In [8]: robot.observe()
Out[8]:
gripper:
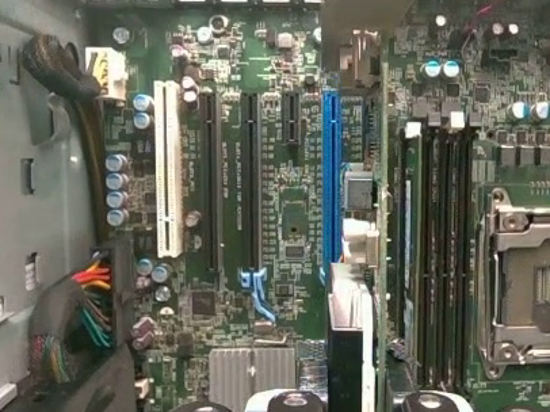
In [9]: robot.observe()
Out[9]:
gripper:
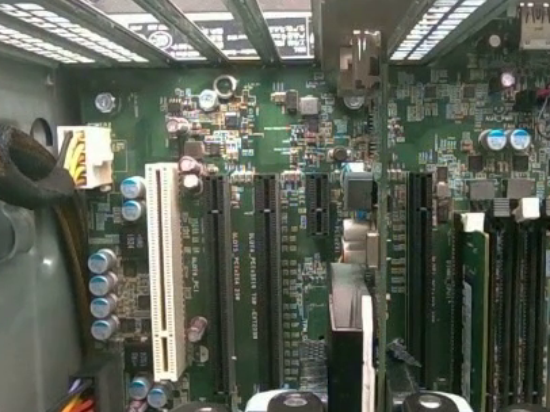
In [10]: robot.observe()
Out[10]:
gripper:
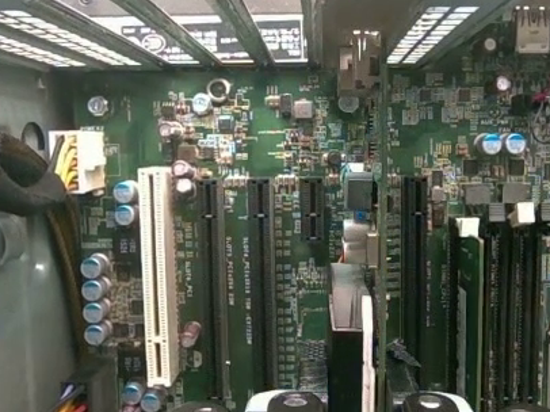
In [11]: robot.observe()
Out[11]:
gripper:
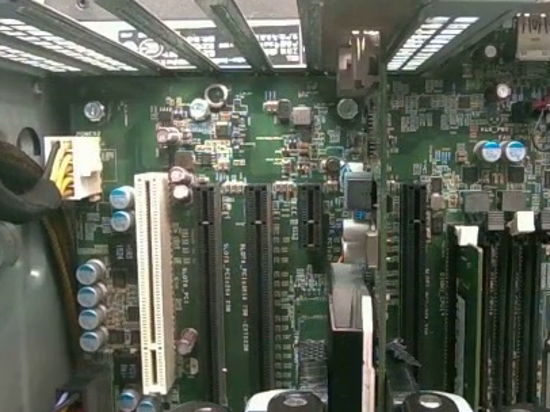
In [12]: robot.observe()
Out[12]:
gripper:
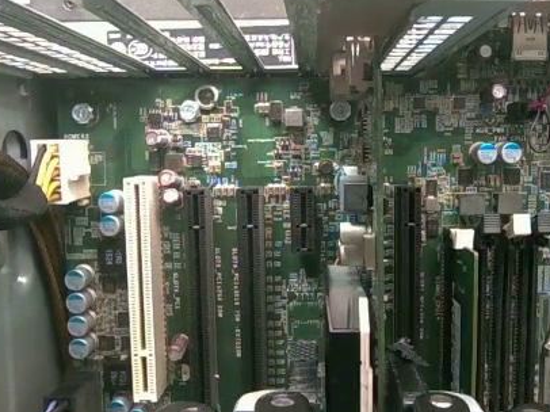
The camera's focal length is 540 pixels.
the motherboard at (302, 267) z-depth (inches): 8.4
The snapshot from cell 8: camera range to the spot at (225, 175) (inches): 10.9
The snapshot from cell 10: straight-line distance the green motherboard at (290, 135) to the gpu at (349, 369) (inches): 4.5
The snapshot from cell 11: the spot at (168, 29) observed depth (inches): 5.5
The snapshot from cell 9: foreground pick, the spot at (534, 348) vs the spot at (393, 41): spot at (393, 41)
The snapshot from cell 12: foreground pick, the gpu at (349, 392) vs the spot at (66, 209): gpu at (349, 392)
